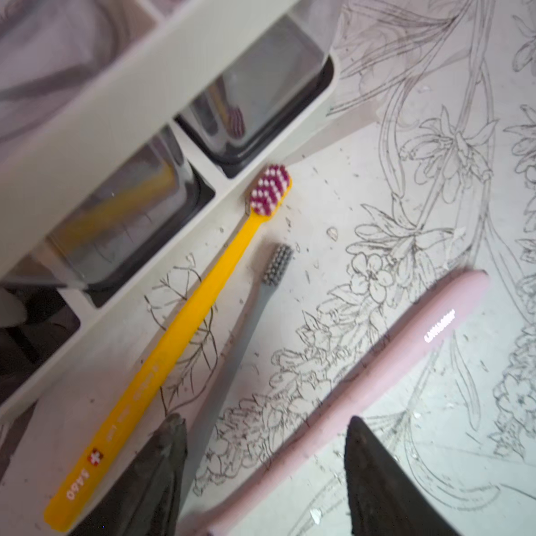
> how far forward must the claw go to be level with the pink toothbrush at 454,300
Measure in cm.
5.4 centimetres
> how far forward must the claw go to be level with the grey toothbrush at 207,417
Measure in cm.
3.1 centimetres
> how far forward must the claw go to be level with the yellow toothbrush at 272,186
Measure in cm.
7.2 centimetres
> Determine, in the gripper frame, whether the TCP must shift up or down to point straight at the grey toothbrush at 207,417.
Down
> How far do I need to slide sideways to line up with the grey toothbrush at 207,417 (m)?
Left: 0.027 metres
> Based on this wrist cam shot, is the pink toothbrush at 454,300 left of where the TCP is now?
No
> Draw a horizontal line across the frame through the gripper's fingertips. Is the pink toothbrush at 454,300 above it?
Yes
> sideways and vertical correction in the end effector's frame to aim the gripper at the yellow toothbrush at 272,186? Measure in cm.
Right: 0.3 centimetres, up: 5.5 centimetres
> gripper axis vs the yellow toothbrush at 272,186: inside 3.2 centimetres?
No
